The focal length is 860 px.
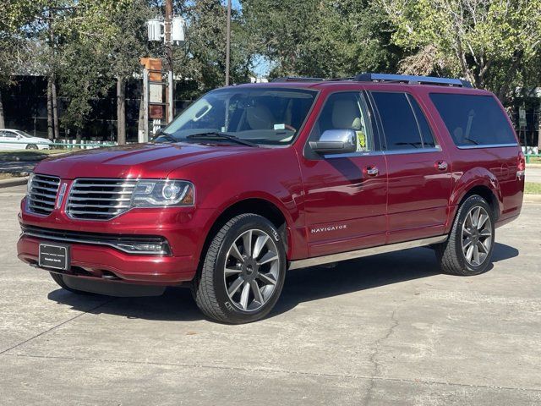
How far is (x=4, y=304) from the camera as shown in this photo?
7203 mm

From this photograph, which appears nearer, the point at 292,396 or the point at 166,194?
the point at 292,396

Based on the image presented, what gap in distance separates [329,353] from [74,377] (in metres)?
1.70

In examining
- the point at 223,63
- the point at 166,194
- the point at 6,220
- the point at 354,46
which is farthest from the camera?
the point at 223,63

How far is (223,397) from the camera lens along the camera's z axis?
488cm

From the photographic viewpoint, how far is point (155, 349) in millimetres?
5863

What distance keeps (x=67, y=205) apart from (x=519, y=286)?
4518 mm

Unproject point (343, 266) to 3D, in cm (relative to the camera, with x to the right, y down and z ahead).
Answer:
(81, 70, 951)

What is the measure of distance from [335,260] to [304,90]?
1.50 m

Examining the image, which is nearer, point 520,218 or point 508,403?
point 508,403

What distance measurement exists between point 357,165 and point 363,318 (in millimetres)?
1349

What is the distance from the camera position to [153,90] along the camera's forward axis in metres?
20.4

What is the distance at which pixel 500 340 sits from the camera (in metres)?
6.31

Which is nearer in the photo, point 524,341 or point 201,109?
point 524,341

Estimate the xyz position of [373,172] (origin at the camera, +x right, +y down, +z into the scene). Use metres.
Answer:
(0.90, -0.27, 7.54)

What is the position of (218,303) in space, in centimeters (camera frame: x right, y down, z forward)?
(-38, 74, 636)

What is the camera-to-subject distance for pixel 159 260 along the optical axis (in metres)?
6.07

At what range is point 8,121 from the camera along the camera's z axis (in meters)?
58.2

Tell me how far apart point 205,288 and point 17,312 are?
1690 mm

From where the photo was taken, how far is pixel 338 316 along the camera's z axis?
6.97 metres

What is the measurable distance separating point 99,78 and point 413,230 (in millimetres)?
48493

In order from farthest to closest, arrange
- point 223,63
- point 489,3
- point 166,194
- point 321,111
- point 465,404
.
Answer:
point 223,63, point 489,3, point 321,111, point 166,194, point 465,404

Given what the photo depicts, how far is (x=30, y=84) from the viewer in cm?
5750
